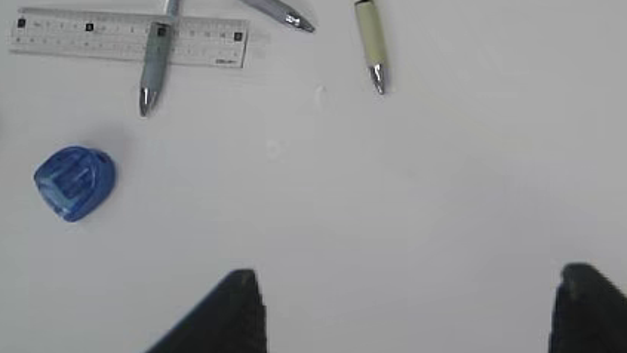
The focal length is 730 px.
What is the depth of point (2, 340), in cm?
43.6
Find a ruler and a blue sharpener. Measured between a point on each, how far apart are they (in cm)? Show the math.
Ruler: pixel (62, 33), depth ≈ 45.5 cm
Blue sharpener: pixel (76, 178), depth ≈ 42.5 cm
Offset in the image plane ≈ 9.1 cm
Depth offset = 45.5 - 42.5 = 3.0 cm
Distance = √(offset in the image plane² + depth offset²) = √(9.1² + 3.0²) = 9.6 cm
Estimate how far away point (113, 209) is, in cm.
43.6
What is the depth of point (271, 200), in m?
0.423
